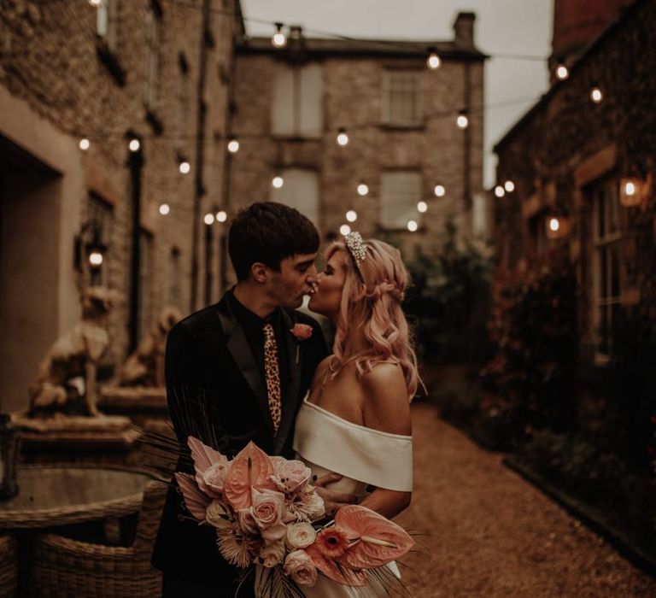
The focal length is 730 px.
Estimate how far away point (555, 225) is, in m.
8.570
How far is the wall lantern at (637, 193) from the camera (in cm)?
652.0
